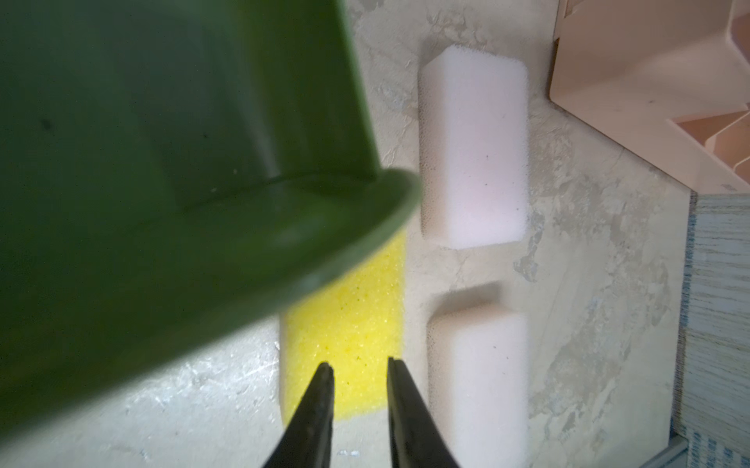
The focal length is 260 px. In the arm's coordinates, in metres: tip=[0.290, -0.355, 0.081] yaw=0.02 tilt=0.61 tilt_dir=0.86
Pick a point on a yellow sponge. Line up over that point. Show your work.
Yellow sponge: pixel (345, 327)
Going straight down, the gripper lands at: (330, 333)
Gap right in the image ≈ 0.008 m
Gap up in the image ≈ 0.002 m
Image right, in the arm's axes = (cos(yaw), sin(yaw)) = (cos(0.02), sin(0.02)) = (1.000, 0.020)
Image up, in the arm's axes = (-sin(yaw), cos(yaw)) = (-0.020, 1.000)
Move = gap right · image right + gap up · image up = 0.008 · (1.000, 0.020) + 0.002 · (-0.020, 1.000) = (0.008, 0.002) m
New position = tip + move = (0.290, -0.355) + (0.008, 0.002) = (0.298, -0.353) m
Distance to move = √(0.008² + 0.002²) = 0.008 m
Already lined up (within 0.02 m)? 0.008 < 0.02, so yes
